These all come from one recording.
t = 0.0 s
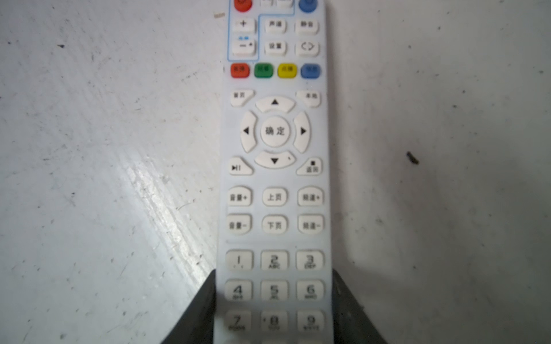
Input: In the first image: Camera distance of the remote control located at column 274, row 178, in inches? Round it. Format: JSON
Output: {"estimate_in": 3}
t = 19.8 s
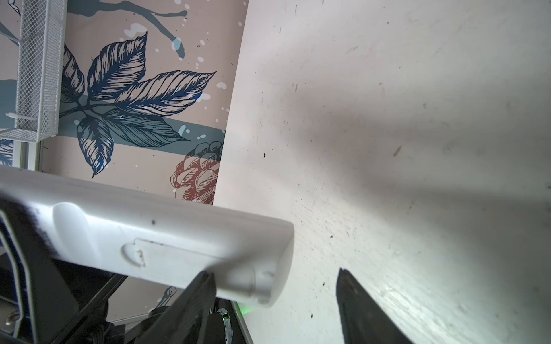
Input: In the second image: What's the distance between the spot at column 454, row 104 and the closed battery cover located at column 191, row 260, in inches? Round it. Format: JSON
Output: {"estimate_in": 7}
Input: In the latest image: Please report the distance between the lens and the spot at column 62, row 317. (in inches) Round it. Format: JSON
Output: {"estimate_in": 4}
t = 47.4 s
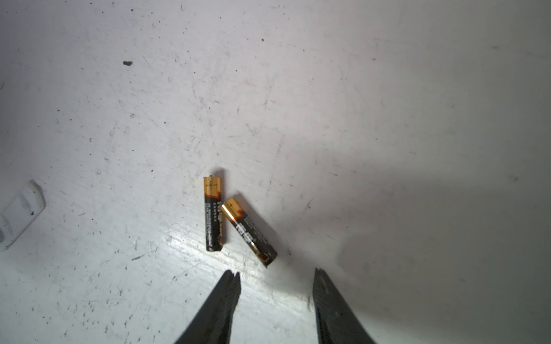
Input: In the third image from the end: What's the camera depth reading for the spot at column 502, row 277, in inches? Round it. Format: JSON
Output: {"estimate_in": 4}
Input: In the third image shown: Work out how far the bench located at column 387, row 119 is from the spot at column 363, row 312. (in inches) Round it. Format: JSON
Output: {"estimate_in": 4}
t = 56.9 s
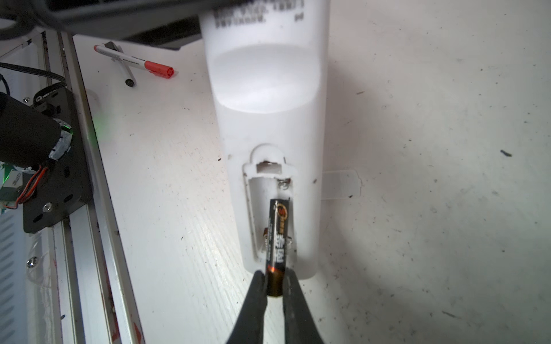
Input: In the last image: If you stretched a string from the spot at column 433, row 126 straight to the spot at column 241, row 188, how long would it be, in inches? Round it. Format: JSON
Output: {"estimate_in": 8}
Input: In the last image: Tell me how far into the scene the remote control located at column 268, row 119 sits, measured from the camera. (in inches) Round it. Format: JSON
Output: {"estimate_in": 3}
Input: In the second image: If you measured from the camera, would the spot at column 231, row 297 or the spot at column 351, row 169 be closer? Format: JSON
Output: {"estimate": "spot at column 231, row 297"}
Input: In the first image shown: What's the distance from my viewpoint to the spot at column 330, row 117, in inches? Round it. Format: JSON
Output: {"estimate_in": 4}
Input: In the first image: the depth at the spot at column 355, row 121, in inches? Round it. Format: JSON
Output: {"estimate_in": 4}
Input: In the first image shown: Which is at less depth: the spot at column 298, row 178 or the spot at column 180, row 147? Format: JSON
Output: {"estimate": "spot at column 298, row 178"}
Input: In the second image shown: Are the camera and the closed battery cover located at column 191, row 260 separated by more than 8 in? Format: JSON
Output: {"estimate": false}
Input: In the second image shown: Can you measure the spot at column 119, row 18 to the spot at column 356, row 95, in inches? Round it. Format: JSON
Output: {"estimate_in": 21}
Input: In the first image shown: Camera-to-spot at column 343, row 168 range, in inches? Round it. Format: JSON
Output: {"estimate_in": 4}
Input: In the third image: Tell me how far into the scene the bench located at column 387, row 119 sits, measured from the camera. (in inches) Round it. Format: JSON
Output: {"estimate_in": 4}
